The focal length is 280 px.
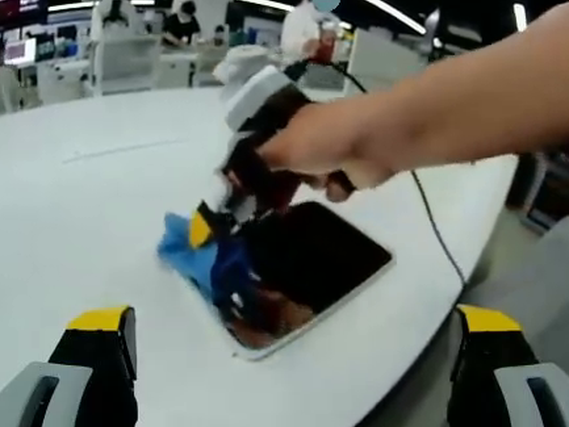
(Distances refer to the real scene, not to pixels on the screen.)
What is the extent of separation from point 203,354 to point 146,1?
269.99 inches

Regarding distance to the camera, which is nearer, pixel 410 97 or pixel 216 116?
pixel 410 97

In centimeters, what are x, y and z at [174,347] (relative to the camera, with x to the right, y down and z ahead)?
(-9.2, 11.5, 20.3)

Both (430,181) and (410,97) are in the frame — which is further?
(430,181)

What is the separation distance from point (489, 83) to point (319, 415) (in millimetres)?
251

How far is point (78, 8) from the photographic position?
3.268 meters

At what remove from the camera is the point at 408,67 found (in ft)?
4.206

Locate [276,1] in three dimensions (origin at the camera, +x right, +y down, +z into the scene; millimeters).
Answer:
(-183, -4525, 4748)

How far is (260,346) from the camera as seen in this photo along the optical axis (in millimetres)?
217

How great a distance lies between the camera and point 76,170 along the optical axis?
39.9cm

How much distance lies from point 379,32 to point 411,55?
4858 millimetres

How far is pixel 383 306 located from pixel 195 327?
0.190m

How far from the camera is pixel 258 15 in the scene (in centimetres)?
476.6

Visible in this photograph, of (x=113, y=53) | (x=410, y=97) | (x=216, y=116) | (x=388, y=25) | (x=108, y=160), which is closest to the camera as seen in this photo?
(x=410, y=97)

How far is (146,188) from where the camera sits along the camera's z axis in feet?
1.292

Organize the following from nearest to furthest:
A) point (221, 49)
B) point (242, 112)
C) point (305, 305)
point (242, 112)
point (305, 305)
point (221, 49)

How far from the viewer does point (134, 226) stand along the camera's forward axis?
0.318 meters

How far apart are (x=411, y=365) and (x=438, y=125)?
215 mm

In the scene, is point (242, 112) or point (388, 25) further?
point (388, 25)

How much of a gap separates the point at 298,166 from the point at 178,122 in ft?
1.947

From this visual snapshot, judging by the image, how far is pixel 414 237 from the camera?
0.394 m

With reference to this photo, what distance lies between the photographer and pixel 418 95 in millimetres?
139

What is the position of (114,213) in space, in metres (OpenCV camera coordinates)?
(-0.229, 0.005, 0.329)
